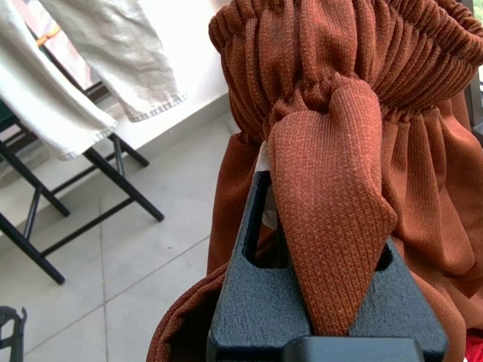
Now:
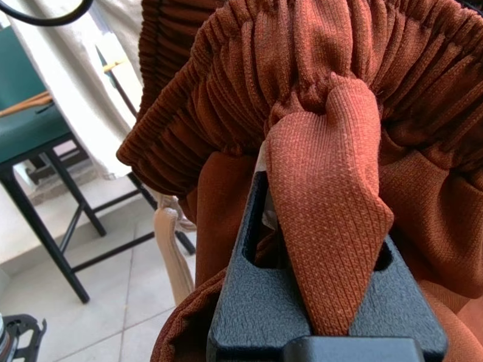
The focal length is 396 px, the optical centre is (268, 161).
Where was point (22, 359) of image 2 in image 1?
[8, 348]
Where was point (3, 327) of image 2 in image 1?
out of view
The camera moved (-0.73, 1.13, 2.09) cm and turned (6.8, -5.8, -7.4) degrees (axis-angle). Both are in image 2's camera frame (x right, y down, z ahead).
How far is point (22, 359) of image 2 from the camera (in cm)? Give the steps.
Same point in image 1: (8, 348)
Lens distortion: small
Without the rotation = (8, 348) rotated by (-6.8, 5.8, 7.4) degrees = (25, 361)
Shift in x = 25 − 22 = 3 px, too small to triangulate
Depth ≈ 56.8 cm
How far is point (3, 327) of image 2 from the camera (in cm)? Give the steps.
Same point in image 1: out of view, so can't triangulate
Depth ≈ 54.3 cm
